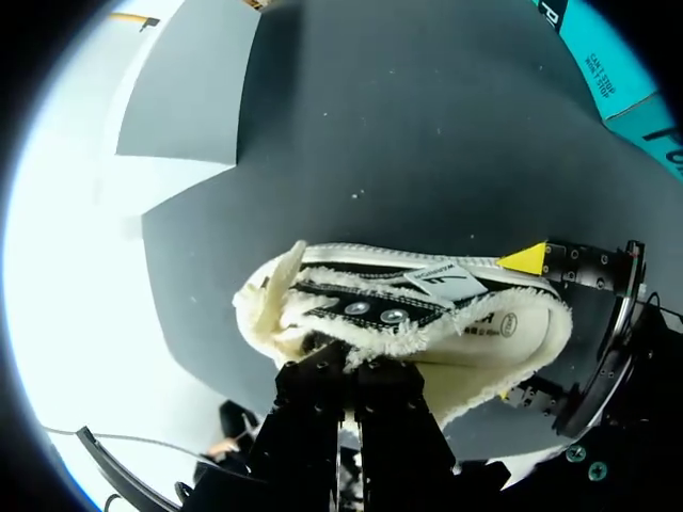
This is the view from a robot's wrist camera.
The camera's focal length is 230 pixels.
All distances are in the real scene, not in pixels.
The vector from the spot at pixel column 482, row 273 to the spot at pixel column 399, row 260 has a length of 5.6 centimetres.
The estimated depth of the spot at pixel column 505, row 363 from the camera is 12.1 centimetres.
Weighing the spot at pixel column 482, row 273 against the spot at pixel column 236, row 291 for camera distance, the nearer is the spot at pixel column 482, row 273.
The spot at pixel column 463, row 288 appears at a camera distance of 11.4 centimetres.
